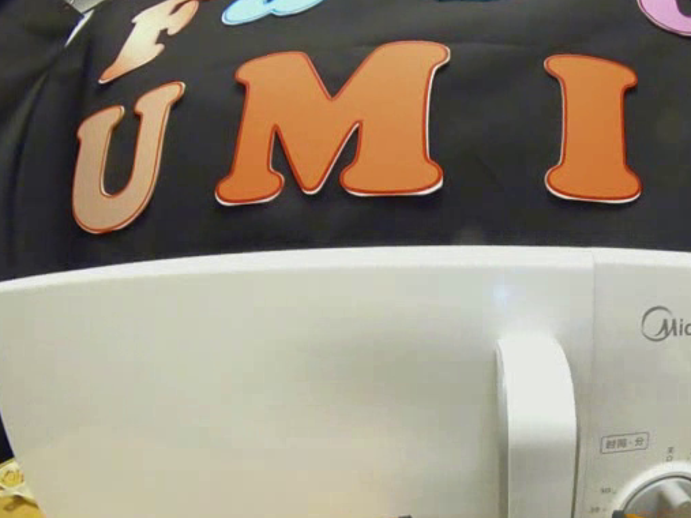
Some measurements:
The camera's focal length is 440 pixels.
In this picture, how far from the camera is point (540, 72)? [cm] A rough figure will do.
around 62 centimetres
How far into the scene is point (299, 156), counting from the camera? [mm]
around 700 millimetres
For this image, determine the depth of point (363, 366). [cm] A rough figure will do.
around 14 centimetres
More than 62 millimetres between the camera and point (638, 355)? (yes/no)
yes
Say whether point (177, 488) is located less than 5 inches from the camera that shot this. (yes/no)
no
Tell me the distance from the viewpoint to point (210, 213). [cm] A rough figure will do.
around 73 centimetres
